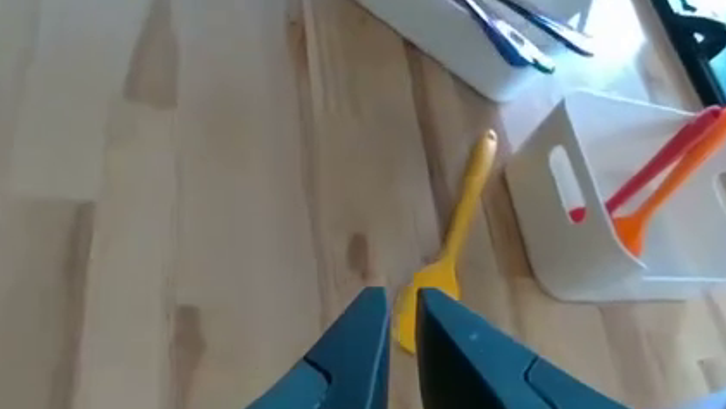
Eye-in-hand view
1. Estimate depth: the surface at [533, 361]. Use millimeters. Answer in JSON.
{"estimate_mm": 73}
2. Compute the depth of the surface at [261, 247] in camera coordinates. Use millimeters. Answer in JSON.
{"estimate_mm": 329}
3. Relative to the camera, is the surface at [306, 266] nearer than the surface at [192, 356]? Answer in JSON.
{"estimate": false}
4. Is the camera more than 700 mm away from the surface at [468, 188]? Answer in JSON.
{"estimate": false}
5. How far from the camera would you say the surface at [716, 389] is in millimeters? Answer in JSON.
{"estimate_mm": 436}
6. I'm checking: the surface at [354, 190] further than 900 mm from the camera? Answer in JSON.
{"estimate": false}
